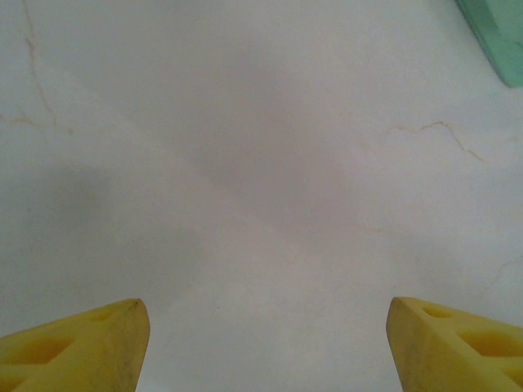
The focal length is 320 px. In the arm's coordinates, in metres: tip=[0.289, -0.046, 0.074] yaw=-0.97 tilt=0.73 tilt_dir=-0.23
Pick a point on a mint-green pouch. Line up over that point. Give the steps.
Mint-green pouch: pixel (498, 33)
Spot straight below the gripper: (192, 275)
Error right in the image ≈ 0.238 m
Error up in the image ≈ 0.161 m
Image right, in the arm's axes = (cos(yaw), sin(yaw)) = (cos(-0.97), sin(-0.97)) = (0.565, -0.825)
Image up, in the arm's axes = (-sin(yaw), cos(yaw)) = (0.825, 0.565)
Move = error right × image right + error up × image up = 0.238 × (0.565, -0.825) + 0.161 × (0.825, 0.565) = (0.267, -0.105) m
Goal = tip + move = (0.289, -0.046) + (0.267, -0.105) = (0.556, -0.151) m
Length of the move = √(0.267² + (-0.105)²) = 0.287 m
Lined up before moving (within 0.02 m)? 0.287 ≥ 0.02, so no
